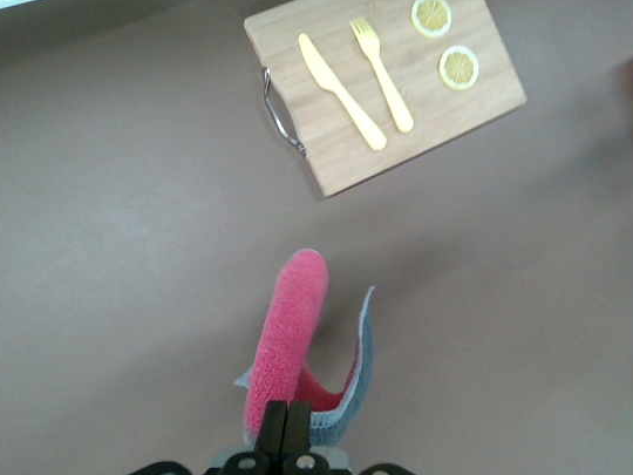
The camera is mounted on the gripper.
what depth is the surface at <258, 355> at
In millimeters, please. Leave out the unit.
225
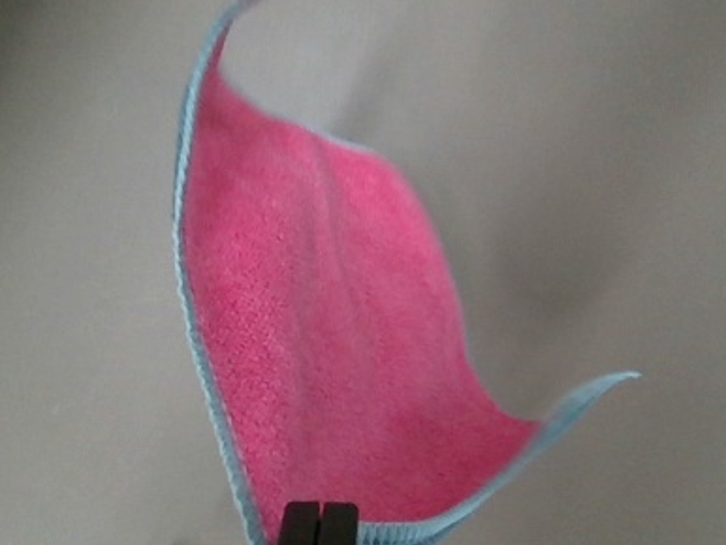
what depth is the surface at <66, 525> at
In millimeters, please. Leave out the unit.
570
